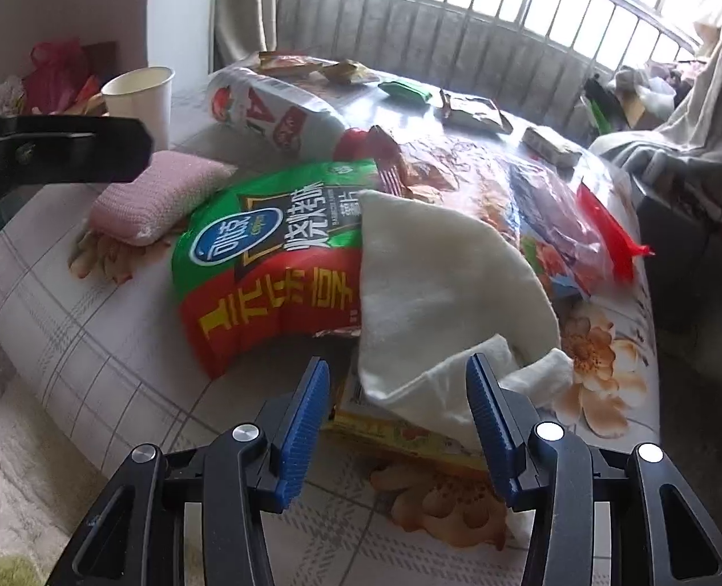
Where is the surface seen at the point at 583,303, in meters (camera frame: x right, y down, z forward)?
(0.173, 0.009, 0.237)

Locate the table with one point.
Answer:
[76, 316]

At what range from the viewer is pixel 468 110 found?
16.15 inches

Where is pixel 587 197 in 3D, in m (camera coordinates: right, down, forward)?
(0.205, -0.087, 0.265)

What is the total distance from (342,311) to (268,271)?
0.037 meters

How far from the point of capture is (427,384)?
0.124 meters

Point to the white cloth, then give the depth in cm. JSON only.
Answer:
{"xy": [436, 276], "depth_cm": 15.0}

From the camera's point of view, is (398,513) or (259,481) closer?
(259,481)

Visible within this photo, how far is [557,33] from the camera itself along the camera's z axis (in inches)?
51.53

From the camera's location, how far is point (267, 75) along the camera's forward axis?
0.454 meters

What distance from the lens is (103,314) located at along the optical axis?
0.584ft

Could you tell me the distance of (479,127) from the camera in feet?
1.371

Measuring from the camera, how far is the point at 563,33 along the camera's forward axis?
129.1 centimetres

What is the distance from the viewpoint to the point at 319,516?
0.134 metres

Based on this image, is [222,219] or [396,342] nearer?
[396,342]

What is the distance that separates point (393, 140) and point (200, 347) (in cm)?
16.3

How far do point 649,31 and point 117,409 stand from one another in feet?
7.839

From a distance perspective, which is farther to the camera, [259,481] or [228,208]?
[228,208]

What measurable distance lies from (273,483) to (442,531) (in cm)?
11.0

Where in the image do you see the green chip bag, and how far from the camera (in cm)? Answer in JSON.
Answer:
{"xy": [270, 253], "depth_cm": 15.8}
